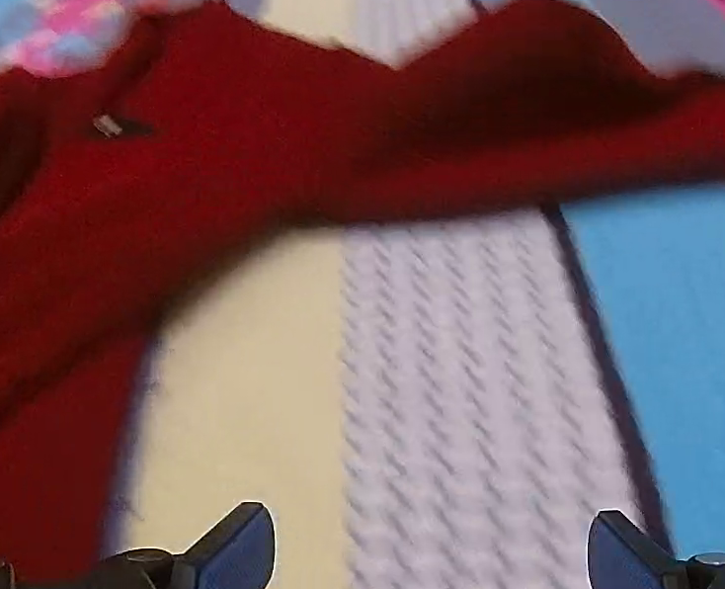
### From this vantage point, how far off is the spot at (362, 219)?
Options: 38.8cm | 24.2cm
38.8cm

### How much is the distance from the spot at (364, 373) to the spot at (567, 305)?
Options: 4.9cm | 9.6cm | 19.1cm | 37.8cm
9.6cm

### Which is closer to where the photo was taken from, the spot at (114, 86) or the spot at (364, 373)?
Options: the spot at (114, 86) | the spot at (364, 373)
the spot at (364, 373)

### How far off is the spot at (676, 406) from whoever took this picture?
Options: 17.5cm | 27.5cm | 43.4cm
27.5cm

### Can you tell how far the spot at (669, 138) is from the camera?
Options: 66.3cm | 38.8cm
38.8cm

